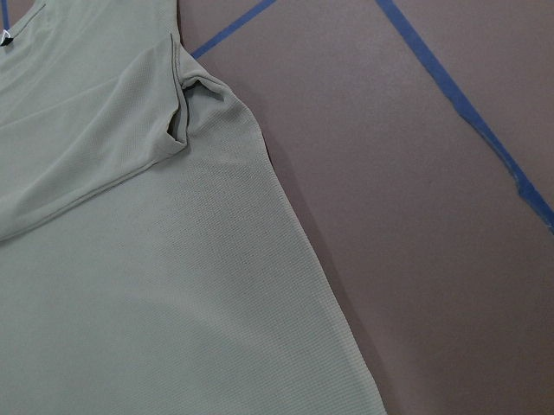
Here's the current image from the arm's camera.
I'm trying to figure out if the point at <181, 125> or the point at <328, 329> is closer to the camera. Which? the point at <328, 329>
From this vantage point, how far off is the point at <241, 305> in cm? 29.3 cm
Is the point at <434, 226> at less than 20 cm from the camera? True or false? false
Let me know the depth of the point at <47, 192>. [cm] 40.4 cm
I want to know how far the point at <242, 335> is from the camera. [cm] 28.6 cm
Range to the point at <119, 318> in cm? 33.5 cm
